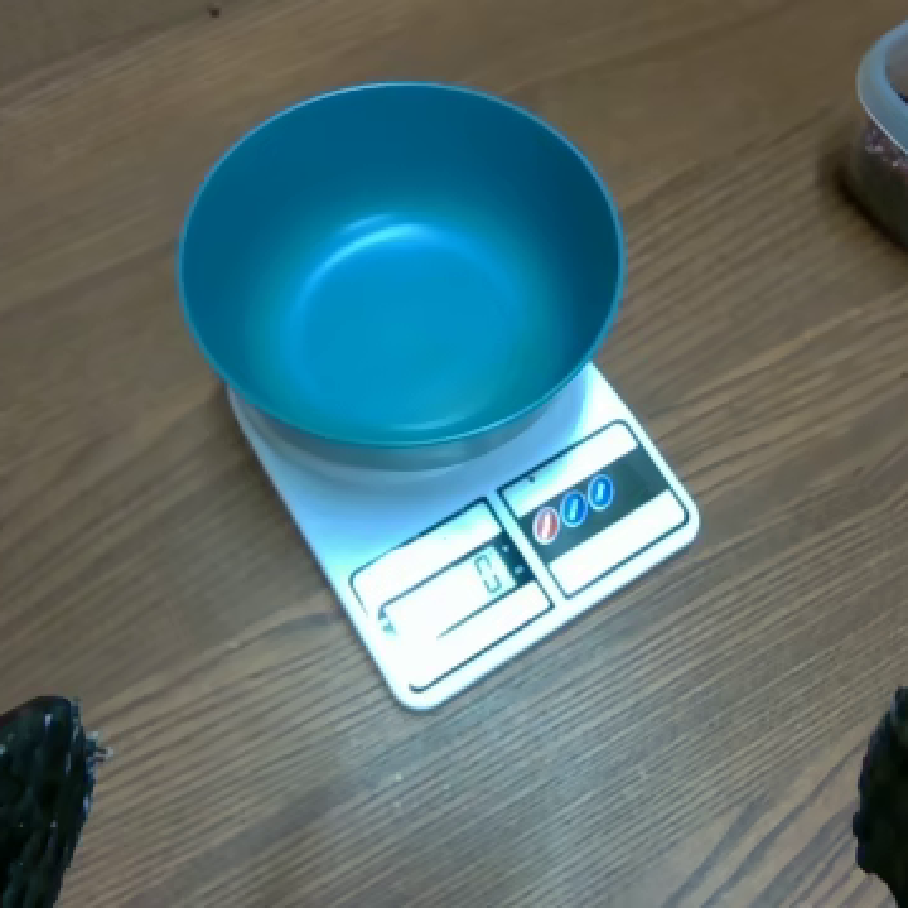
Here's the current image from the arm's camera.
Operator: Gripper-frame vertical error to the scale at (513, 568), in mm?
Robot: 122mm down
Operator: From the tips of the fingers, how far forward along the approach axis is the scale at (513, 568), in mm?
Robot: 218mm
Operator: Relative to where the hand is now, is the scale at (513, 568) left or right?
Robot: right
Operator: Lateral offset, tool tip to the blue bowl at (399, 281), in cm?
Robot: 4.1cm to the left
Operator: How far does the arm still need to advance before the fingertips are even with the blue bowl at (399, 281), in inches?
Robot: 11.8in
